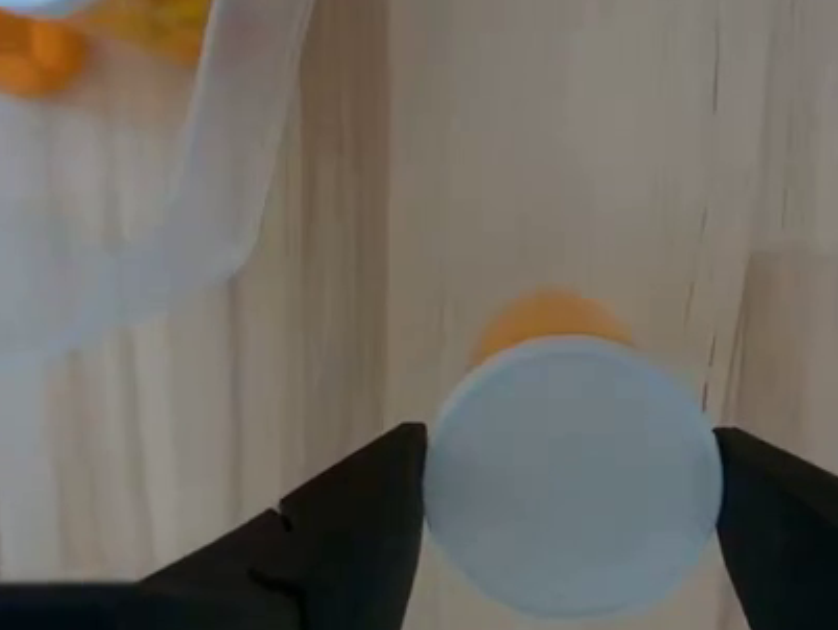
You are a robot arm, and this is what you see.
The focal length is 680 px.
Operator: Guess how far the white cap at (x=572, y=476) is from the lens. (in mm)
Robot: 101 mm
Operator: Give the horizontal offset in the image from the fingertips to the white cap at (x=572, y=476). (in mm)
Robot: left 2 mm
